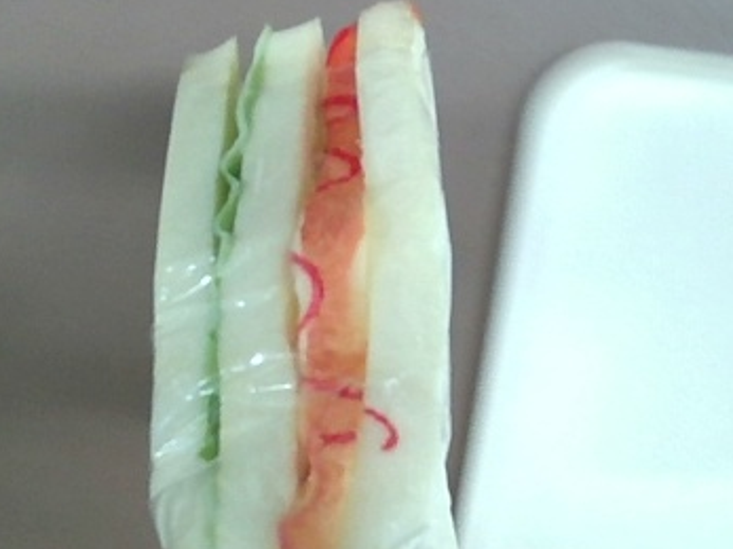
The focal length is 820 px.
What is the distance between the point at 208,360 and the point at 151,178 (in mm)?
222

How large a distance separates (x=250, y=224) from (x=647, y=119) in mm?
222

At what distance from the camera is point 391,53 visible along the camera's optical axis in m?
0.153

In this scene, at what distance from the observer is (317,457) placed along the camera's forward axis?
11.9cm

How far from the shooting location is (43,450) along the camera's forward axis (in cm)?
37.8

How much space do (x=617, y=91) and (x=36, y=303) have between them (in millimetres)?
257

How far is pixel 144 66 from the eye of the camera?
32.4 cm

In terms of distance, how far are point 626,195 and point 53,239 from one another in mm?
237

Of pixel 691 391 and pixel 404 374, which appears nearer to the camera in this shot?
pixel 404 374

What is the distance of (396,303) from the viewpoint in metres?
0.131

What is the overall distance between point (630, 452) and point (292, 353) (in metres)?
0.268

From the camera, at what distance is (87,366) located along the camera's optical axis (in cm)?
36.4

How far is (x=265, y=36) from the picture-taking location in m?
0.167

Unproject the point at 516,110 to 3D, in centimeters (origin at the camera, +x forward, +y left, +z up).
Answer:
(31.7, -5.8, 6.3)

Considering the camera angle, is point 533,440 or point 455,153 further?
point 533,440

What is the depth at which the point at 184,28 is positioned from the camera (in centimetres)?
31.9

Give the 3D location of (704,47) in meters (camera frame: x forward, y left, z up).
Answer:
(0.305, -0.127, 0.085)

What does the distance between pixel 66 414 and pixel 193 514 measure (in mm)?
275

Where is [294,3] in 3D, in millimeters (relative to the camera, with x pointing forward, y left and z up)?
(313, 27, 104)

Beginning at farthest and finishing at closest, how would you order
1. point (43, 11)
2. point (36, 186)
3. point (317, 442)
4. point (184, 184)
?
point (36, 186)
point (43, 11)
point (184, 184)
point (317, 442)

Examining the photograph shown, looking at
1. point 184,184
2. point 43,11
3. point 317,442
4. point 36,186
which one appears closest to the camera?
point 317,442

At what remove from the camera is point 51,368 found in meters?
0.366

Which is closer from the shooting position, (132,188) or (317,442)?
(317,442)
